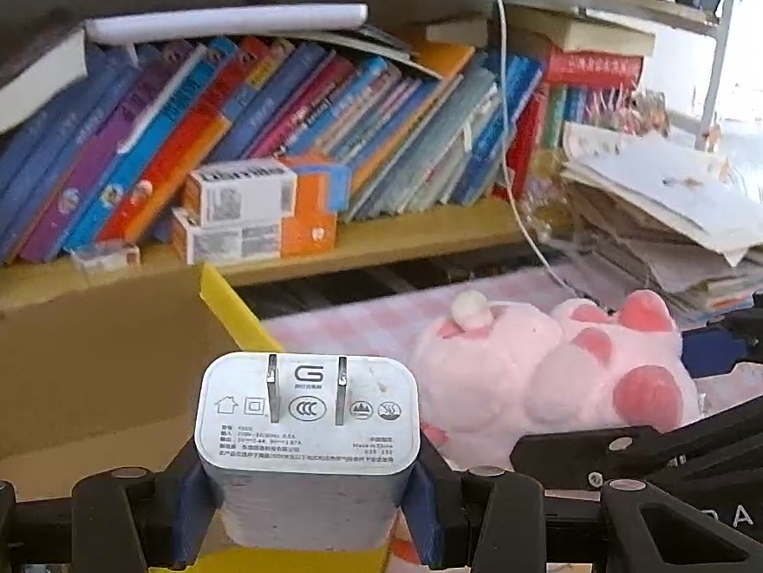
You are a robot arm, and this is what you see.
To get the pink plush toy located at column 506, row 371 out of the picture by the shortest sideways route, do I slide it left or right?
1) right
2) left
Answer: 1
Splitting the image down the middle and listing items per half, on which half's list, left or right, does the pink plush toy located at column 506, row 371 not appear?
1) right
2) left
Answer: 2
